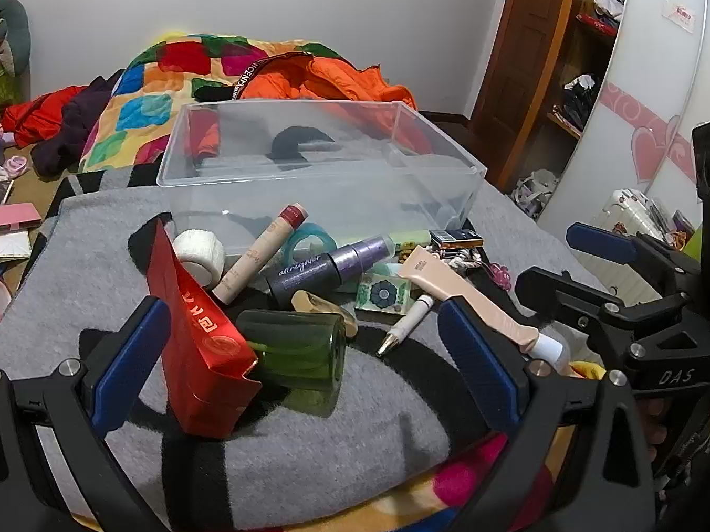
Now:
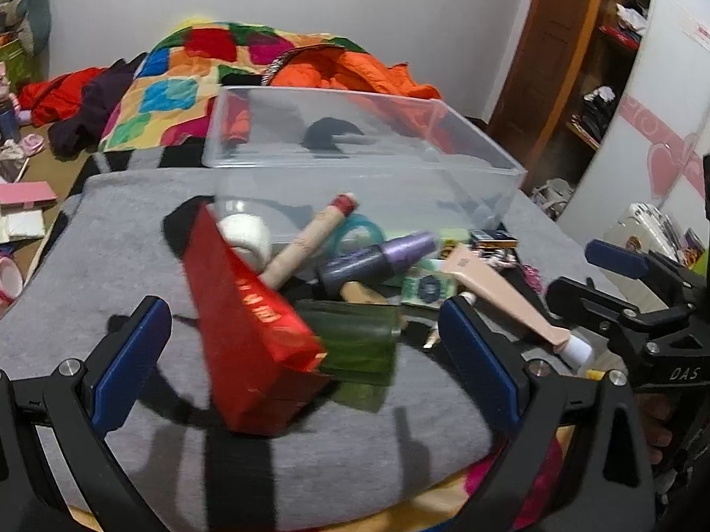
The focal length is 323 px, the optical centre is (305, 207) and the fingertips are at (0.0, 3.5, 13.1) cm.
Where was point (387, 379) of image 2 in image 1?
[332, 384]
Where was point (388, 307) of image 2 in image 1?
[331, 315]
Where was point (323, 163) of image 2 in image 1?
[281, 175]
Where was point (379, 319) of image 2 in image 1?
[320, 327]
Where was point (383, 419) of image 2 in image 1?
[334, 424]
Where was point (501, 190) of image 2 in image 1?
[465, 189]
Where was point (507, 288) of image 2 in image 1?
[469, 288]
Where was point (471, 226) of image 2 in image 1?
[435, 227]
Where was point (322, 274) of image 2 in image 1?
[273, 284]
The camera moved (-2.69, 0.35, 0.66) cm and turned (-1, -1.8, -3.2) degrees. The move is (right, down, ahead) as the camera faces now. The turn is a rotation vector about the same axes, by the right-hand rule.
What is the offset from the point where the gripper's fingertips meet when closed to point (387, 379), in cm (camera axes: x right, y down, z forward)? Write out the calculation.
In image 1: (332, 384)
Lens distortion: too large to triangulate
Estimated depth ≈ 12.9 cm
Right of the camera ≈ 3.7 cm
Down from the camera ≈ 7.8 cm
Offset = (right, down, depth) - fingertips = (3.7, 7.8, 12.9) - (0.0, 3.5, 13.1) = (3.7, 4.3, -0.2) cm
If I closed now, would that point be between the fingertips? no
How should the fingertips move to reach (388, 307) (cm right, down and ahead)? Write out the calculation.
In image 1: (331, 315)
Lens distortion: too large to triangulate
Estimated depth ≈ 14.3 cm
Right of the camera ≈ 3.9 cm
Down from the camera ≈ 4.7 cm
Offset = (right, down, depth) - fingertips = (3.9, 4.7, 14.3) - (0.0, 3.5, 13.1) = (3.9, 1.2, 1.2) cm
If I closed now, would that point be between the fingertips? maybe
